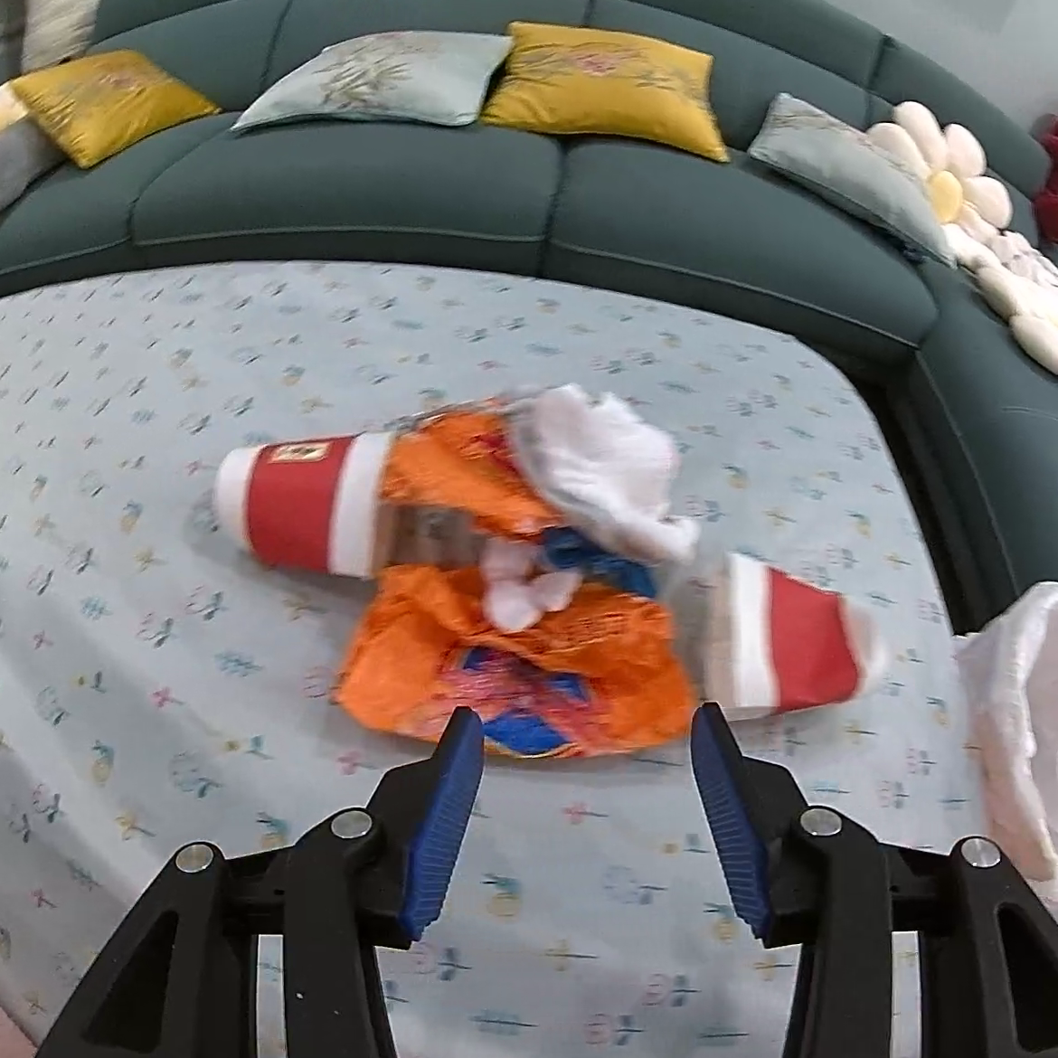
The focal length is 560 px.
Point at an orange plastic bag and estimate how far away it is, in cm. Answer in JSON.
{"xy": [594, 679], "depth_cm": 25.0}
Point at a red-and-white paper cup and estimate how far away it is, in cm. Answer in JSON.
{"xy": [303, 504], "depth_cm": 22.7}
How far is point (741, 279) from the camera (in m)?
0.759
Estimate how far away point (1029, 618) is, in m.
0.310
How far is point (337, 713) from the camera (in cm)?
22.2
